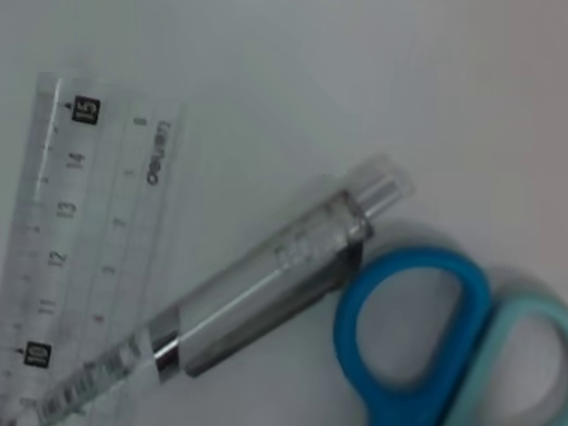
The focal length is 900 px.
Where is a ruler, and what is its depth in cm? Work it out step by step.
Pixel: (81, 270)
Edge pixels: (2, 283), (149, 311)
Size in pixels = sqrt((149 - 2)**2 + (311 - 283)**2) = 150 px
Actual size ~ 3.1 cm
Depth = focal length * actual size / size in pixels = 900 * 3.1 / 150 = 18.6 cm
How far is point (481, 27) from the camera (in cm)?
18.5
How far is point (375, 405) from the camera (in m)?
0.186
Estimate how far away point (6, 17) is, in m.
0.194
